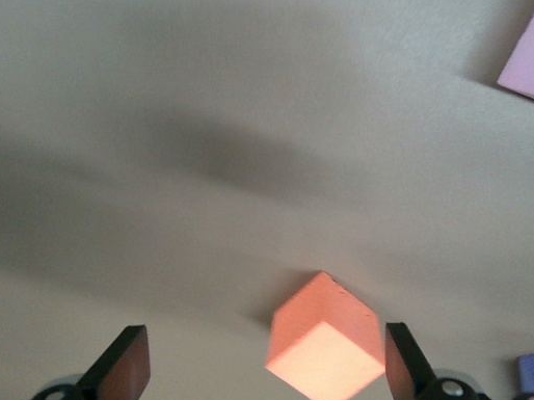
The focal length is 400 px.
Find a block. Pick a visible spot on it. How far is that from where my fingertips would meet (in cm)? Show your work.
Where the fingertips would meet: pixel (267, 329), depth ≈ 16.4 cm
Block: pixel (325, 348), depth ≈ 26.9 cm
Ahead = object depth − fingertip depth = 26.9 − 16.4 = 10.5 cm
Right of the fingertips ≈ 3.2 cm
Down from the fingertips ≈ 5.1 cm
Distance = √(ahead² + right² + down²) = √(10.5² + 3.2² + 5.1²) = 12.1 cm
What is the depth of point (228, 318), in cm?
33.9
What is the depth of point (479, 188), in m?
0.284
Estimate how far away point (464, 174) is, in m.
0.281
